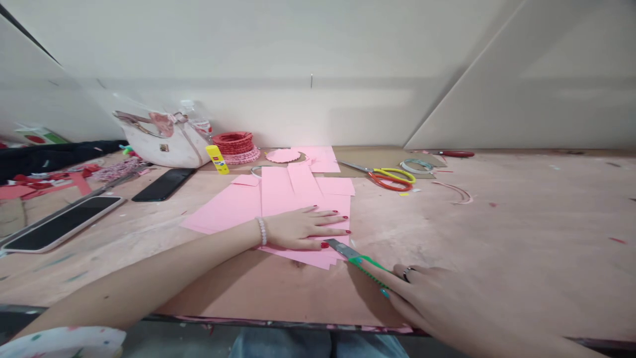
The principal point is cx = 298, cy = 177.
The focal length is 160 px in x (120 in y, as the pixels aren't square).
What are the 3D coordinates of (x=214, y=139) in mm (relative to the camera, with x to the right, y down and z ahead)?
(-272, -163, 504)

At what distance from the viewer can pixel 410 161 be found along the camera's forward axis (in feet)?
1.698

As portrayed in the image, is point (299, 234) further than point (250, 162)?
No

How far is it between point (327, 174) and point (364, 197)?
13.4 centimetres

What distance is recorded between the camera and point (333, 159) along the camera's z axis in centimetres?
53.1

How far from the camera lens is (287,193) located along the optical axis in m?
0.390

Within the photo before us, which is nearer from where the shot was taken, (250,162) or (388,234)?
(388,234)

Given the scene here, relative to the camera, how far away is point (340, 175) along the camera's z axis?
18.13 inches

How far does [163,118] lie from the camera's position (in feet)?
1.477

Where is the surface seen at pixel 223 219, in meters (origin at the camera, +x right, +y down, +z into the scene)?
(-0.156, 0.116, 0.323)

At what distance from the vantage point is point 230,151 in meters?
0.504

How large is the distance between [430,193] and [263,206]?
1.384 feet

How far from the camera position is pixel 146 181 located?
0.449 m

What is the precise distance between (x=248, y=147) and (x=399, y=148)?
1.874 ft

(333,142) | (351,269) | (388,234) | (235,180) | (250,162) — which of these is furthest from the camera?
(333,142)

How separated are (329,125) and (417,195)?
41.3 centimetres

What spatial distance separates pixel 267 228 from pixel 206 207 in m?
0.190

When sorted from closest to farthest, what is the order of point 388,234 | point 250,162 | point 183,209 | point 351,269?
point 351,269, point 388,234, point 183,209, point 250,162

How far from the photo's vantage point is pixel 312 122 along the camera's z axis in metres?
0.587

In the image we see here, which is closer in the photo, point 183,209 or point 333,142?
point 183,209

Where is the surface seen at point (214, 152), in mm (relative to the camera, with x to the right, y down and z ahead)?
(-226, -90, 420)

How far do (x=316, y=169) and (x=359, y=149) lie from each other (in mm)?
244

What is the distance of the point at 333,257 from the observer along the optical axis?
0.831 ft
